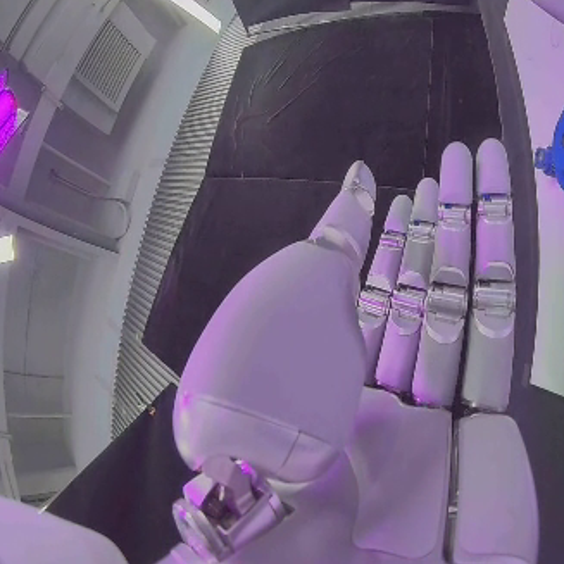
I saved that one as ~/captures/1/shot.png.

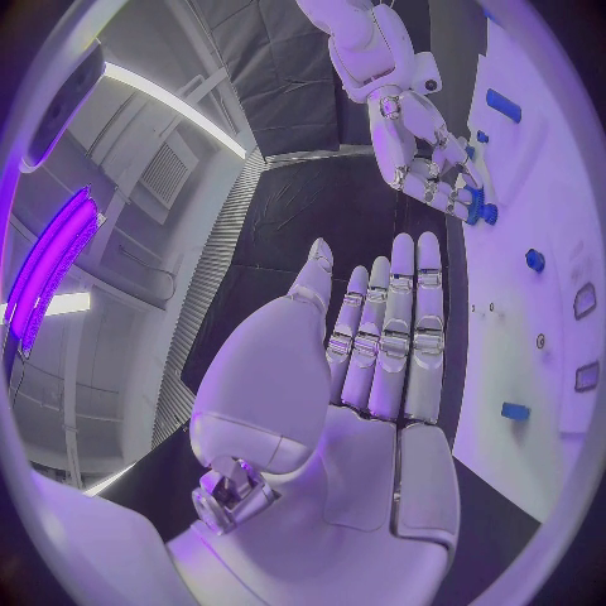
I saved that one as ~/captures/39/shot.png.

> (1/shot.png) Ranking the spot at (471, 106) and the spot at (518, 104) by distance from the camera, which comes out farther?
spot at (471, 106)
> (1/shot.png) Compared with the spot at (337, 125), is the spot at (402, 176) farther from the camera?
No
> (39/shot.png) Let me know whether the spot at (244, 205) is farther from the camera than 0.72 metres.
Yes
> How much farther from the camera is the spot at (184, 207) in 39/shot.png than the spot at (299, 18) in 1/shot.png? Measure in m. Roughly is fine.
0.55
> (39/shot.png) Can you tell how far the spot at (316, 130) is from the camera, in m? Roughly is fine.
0.94
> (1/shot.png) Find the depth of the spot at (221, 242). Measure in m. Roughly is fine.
0.96
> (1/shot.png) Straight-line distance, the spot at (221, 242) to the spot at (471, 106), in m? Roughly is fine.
1.04
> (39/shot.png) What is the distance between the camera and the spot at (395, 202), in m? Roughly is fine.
0.76
